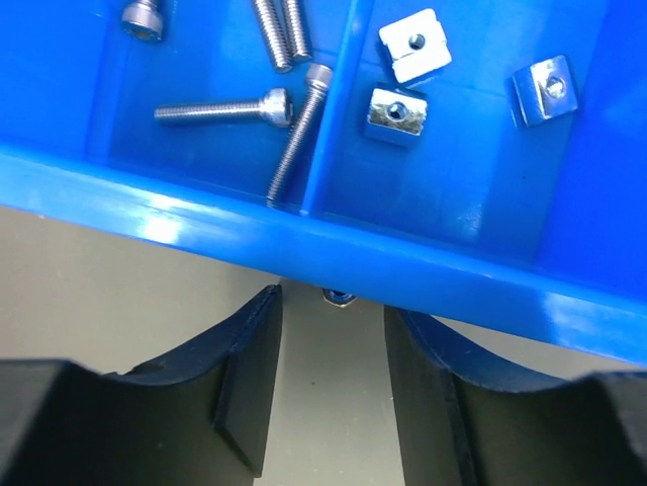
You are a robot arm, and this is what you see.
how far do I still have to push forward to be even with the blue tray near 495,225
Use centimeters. 1.7 centimeters along the approach axis.
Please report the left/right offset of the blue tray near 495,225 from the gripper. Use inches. Best guess: 2.4 inches right.
